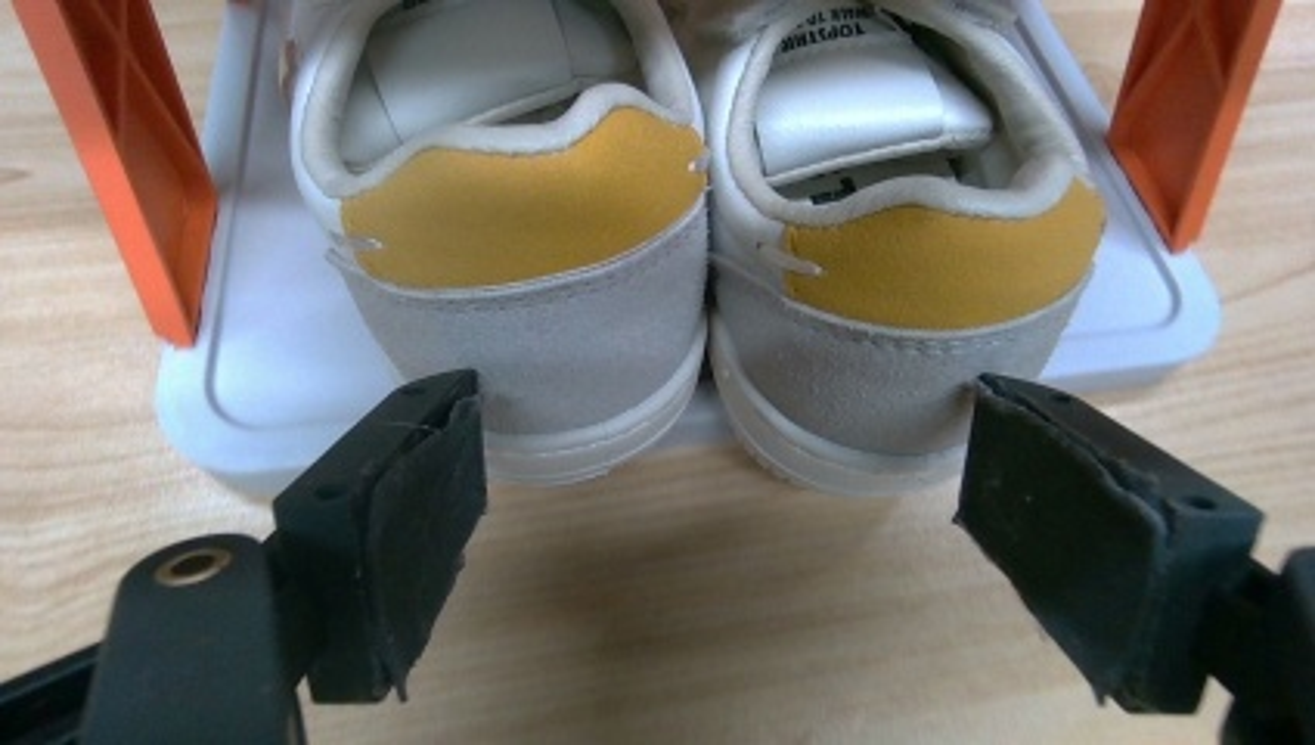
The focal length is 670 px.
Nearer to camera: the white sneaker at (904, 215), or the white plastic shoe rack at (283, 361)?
The white sneaker

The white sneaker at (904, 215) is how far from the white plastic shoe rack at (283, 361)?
0.124 meters

